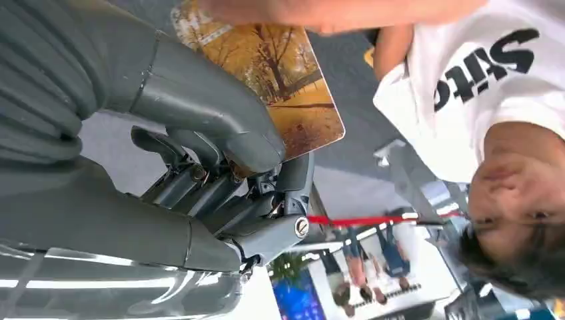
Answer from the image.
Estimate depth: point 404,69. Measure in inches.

I'd say 28 in.

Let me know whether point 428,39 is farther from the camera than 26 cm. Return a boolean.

True

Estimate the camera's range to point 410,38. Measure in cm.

Roughly 67 cm.

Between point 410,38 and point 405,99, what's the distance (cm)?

About 15 cm.

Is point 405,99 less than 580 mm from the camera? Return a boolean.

False

